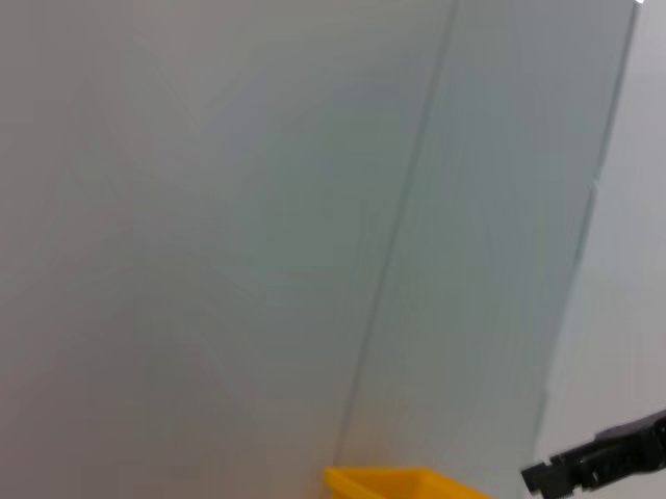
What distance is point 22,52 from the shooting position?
0.33 m

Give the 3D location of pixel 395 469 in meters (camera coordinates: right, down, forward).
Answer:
(0.066, 0.206, 0.605)

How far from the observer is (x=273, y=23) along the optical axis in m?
0.44

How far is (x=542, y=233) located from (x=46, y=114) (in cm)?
61.0

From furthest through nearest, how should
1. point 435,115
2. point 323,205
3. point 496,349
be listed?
point 496,349 > point 435,115 > point 323,205

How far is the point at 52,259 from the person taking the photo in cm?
35.4

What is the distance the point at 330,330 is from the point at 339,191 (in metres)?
0.12

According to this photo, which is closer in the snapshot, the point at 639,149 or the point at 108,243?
the point at 108,243

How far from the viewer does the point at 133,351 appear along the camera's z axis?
399mm

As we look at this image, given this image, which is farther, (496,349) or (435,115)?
(496,349)

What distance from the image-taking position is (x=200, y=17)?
1.300 feet

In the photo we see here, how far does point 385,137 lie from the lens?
53.7 centimetres

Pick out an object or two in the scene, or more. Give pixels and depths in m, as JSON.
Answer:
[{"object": "trash can", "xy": [401, 482], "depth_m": 0.592}]

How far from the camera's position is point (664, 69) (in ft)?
2.70

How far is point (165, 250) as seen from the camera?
402mm

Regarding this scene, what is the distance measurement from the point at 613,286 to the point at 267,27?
58.8 centimetres

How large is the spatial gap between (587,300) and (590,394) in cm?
11.8

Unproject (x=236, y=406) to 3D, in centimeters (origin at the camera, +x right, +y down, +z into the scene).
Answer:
(-6.5, 11.4, 46.6)
